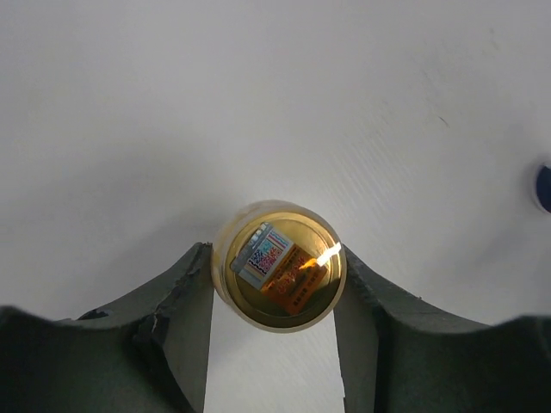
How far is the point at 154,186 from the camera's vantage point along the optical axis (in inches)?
8.80

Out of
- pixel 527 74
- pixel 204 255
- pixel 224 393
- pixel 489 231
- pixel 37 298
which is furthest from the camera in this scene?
pixel 527 74

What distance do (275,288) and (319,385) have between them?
0.586 feet

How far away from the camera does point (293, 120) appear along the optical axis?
0.830 ft

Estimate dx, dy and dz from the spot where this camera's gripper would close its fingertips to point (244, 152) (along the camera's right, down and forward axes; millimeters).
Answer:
(-23, -59, 92)

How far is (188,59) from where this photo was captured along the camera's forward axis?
23.7 centimetres

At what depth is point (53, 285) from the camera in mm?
204

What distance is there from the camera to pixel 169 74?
232 mm

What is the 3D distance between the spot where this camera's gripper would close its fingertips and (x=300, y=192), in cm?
10.7

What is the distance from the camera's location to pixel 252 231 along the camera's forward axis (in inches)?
3.93

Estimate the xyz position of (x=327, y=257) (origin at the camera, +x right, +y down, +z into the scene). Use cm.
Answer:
(1.6, 1.4, 10.2)

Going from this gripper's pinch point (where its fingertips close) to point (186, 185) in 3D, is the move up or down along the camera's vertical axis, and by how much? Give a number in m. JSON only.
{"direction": "up", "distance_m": 0.035}

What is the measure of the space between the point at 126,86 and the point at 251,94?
0.281ft

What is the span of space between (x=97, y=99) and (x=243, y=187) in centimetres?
11.1

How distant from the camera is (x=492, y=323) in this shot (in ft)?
0.93

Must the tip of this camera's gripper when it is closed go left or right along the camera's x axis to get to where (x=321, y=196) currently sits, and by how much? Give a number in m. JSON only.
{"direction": "right", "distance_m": 0.034}

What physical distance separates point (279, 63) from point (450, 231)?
195 millimetres

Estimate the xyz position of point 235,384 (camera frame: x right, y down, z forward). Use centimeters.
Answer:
(-2.7, 11.8, 22.6)

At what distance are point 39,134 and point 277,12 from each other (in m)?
0.19

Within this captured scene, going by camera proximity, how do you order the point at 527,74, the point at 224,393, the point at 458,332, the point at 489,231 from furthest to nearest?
the point at 527,74, the point at 489,231, the point at 224,393, the point at 458,332

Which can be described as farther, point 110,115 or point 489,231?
point 489,231

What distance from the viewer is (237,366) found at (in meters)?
0.23

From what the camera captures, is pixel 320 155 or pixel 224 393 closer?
pixel 224 393

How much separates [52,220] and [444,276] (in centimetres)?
28.9

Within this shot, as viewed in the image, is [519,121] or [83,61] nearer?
[83,61]

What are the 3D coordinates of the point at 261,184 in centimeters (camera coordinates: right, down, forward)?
(-1.0, -1.8, 24.2)

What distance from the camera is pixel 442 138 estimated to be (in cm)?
28.7
